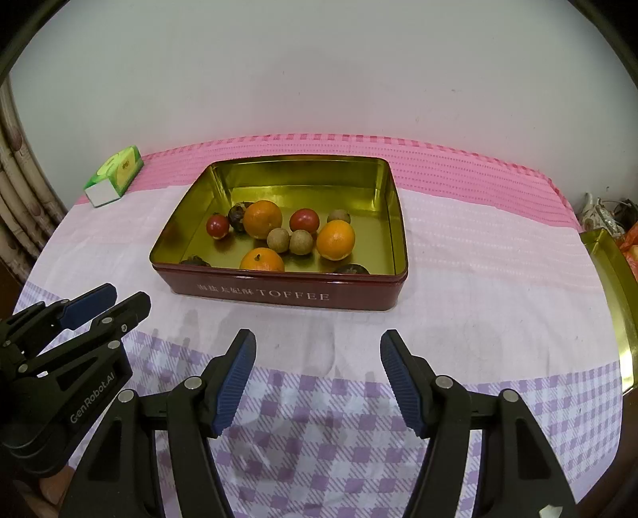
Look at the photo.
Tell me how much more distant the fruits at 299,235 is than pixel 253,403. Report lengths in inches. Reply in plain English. Relative to the camera, the fruits at 299,235 is deeper than pixel 253,403 by 2.5 in.
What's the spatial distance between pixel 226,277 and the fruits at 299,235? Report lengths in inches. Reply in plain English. From pixel 226,277 to the fruits at 299,235 it is 3.2 in.
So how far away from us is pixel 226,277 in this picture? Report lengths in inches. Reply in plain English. Pixel 226,277 has a depth from the camera of 7.4 in.
